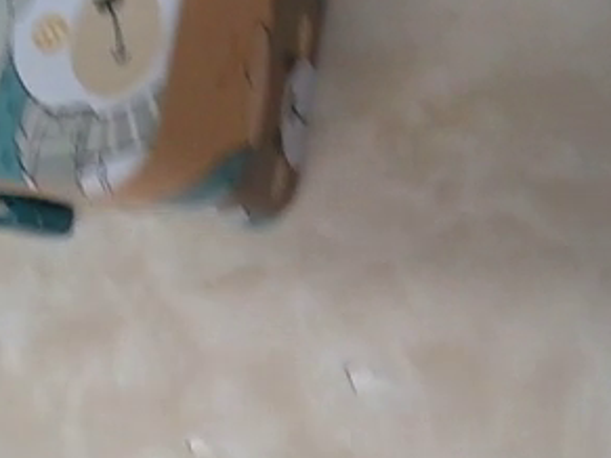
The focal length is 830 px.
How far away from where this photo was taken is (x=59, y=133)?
17.2 centimetres

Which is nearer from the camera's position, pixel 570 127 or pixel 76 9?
pixel 76 9

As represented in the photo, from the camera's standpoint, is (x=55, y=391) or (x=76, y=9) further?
(x=55, y=391)

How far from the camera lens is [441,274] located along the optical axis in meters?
0.211

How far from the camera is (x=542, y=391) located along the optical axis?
19.6 centimetres

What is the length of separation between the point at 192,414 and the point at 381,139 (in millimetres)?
93

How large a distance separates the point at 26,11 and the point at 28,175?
3.6 cm

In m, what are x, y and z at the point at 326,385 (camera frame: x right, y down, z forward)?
(0.006, 0.041, 0.220)

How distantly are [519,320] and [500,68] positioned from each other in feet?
0.214

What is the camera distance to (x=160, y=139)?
16.6cm

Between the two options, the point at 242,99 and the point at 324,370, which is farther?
the point at 324,370

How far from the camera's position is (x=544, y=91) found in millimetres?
206

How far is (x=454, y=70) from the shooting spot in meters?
0.216

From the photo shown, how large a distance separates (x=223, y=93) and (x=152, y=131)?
0.027 m

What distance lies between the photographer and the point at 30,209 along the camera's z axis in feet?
0.798

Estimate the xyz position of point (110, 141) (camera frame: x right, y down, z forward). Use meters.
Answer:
(-0.038, -0.017, 0.167)

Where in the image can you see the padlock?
[5,209]

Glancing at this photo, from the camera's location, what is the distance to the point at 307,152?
0.231 m
